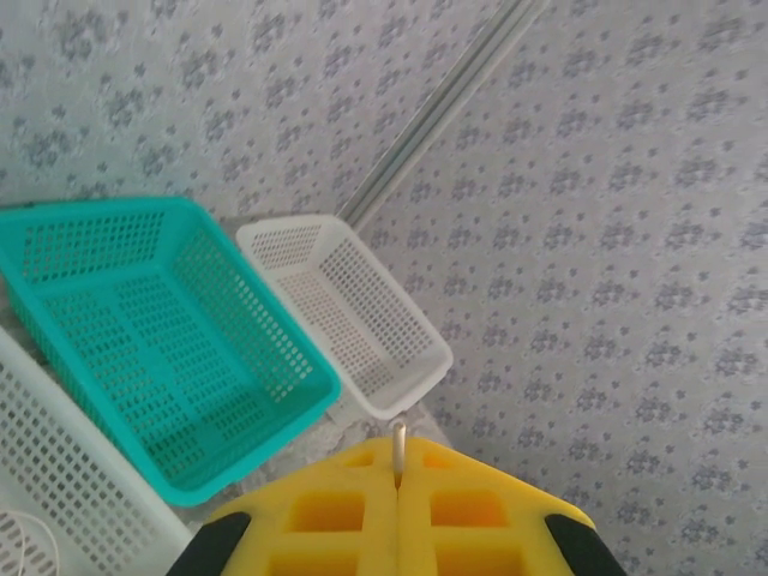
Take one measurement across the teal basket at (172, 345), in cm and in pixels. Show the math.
Physical size ≈ 35.8 cm
Edges: (59, 203), (264, 460)
Apparent size = √((264 − 59)² + (460 − 203)²) = 329 px
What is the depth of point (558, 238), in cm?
74.8
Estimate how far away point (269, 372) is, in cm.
63.3
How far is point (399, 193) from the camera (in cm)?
90.7
